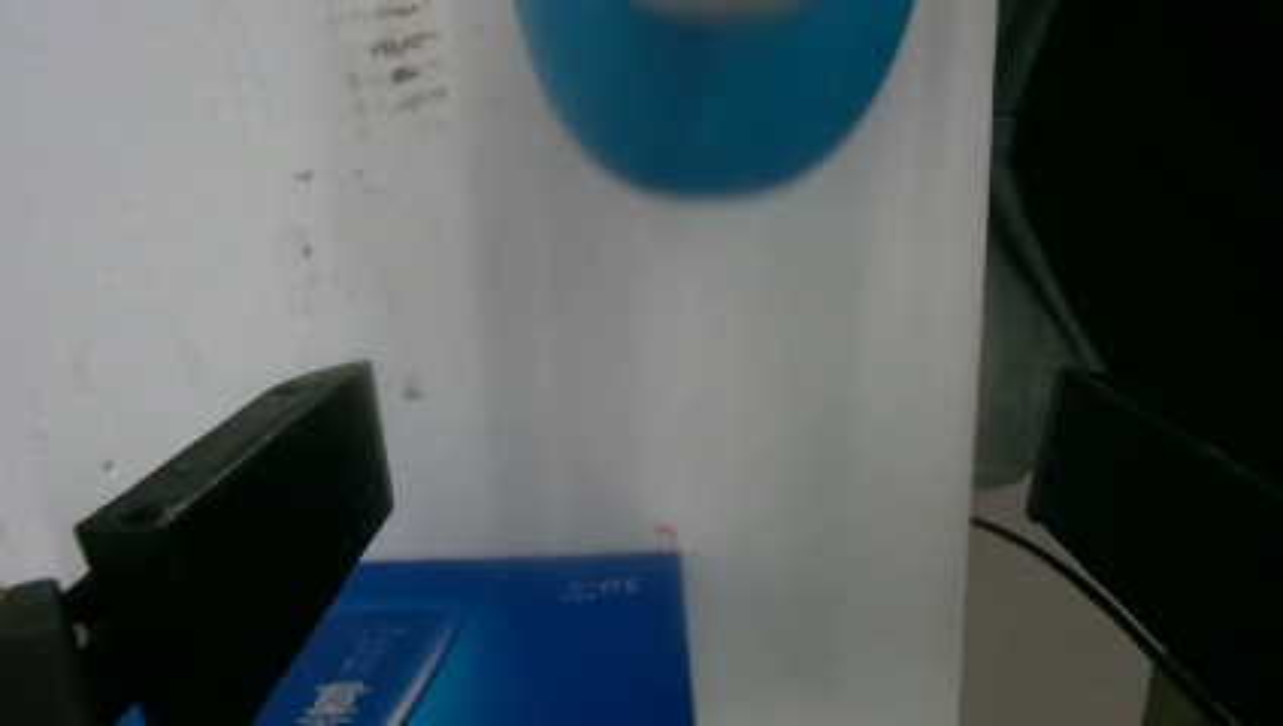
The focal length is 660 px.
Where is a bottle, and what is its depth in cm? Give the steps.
Position in the image: (712, 92)
Edges: (549, 98), (869, 98)
Size in the image = 869 - 549 = 320 px
True size ≈ 13.0 cm
Depth = focal length * true size / size in the image = 660 * 13.0 / 320 = 26.8 cm
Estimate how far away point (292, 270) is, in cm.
28.6
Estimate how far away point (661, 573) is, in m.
0.296
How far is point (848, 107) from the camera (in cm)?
26.4
